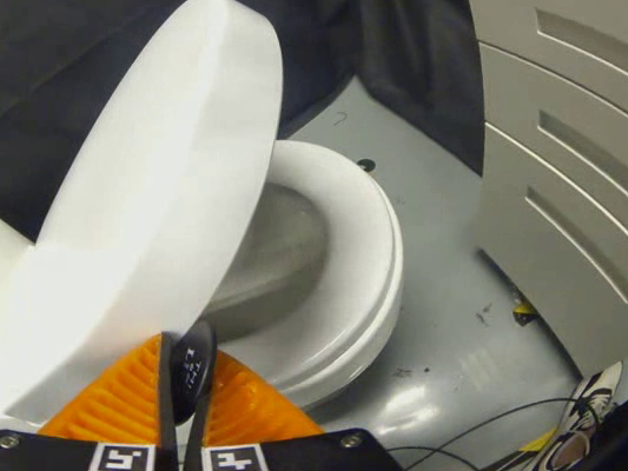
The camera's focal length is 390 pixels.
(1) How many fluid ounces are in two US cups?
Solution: 16 fluid ounces
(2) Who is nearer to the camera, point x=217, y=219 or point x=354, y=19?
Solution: point x=217, y=219
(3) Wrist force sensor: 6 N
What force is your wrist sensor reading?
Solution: 6 N
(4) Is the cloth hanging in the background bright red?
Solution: No, it's black.
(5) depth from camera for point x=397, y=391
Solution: 51.8 cm
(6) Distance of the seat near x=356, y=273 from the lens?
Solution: 28.6 cm
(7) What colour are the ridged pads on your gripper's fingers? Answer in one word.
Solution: Orange
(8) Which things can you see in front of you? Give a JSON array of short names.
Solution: ["toilet", "gripper fingers", "small oval object", "dark cloth", "grey slotted panel", "floor", "shoe", "cables"]
